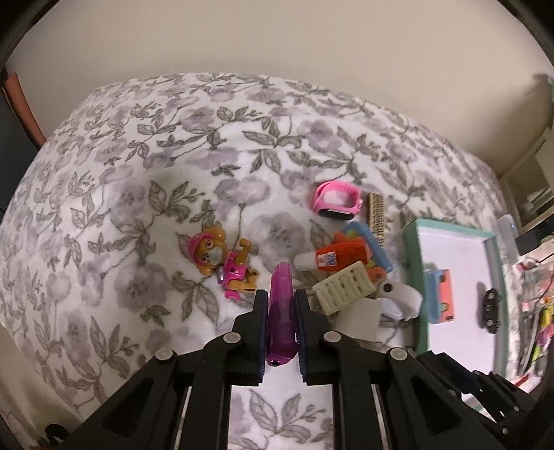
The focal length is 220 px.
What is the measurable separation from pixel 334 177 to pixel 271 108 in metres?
0.176

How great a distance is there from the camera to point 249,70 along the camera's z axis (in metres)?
0.402

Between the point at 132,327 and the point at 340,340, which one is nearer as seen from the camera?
the point at 340,340

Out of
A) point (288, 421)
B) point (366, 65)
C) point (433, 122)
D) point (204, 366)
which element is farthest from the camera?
point (433, 122)

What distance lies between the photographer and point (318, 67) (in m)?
0.370

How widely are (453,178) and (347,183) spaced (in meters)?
0.267

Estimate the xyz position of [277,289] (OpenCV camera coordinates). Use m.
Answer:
(0.000, 0.039, 0.127)

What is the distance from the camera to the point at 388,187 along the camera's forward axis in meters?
0.288

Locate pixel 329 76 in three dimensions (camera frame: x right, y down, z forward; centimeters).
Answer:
(11.2, -32.3, 38.3)

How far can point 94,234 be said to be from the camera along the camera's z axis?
217 millimetres

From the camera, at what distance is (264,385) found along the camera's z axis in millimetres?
168

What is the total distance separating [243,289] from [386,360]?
0.539ft

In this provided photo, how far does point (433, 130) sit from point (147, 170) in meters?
0.598

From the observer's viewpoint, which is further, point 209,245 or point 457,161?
point 457,161

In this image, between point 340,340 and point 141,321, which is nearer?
point 340,340

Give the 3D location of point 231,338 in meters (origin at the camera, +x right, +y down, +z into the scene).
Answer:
(-0.017, 0.042, 0.073)

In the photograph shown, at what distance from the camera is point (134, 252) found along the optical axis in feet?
0.703

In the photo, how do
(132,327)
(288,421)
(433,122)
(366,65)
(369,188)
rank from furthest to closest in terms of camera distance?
(433,122) > (366,65) > (369,188) > (132,327) > (288,421)

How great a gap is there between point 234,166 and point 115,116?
0.337 metres

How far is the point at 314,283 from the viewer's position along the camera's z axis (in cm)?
22.0

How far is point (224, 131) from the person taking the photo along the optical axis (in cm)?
30.8

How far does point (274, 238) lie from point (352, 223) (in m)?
0.087

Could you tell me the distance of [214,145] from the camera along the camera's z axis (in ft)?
0.965
